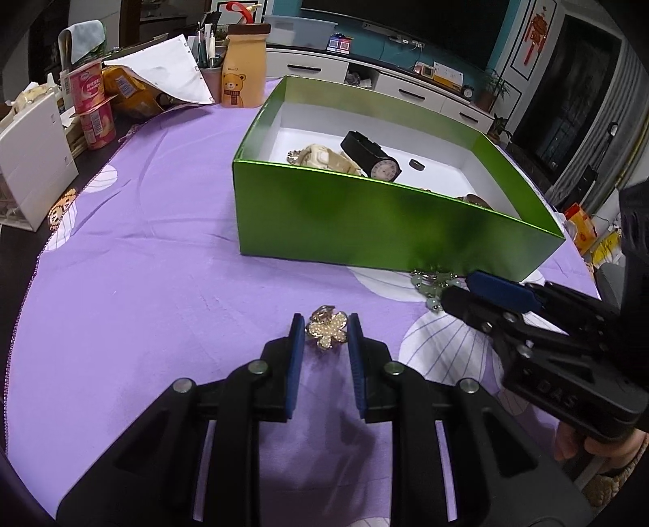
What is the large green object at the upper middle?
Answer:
Box
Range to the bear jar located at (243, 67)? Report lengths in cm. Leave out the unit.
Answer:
26.1
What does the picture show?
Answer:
A gripper is closing around a gold flower-shaped ornament on a purple tablecloth, with a green box of watches behind it and a second gripper at the right.
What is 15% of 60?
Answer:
It is 9
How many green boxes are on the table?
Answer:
There is one green box.
